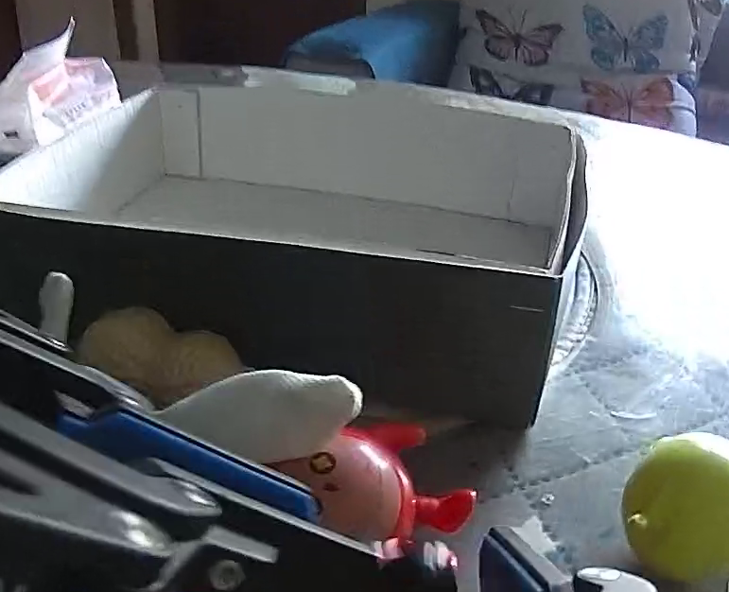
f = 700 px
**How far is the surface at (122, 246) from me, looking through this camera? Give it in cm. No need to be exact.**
28

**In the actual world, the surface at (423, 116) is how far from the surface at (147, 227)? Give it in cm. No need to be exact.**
21

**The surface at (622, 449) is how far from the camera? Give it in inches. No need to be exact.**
11

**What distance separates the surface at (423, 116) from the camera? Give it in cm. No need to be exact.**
42

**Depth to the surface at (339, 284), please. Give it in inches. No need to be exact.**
11

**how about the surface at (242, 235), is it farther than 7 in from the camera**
yes

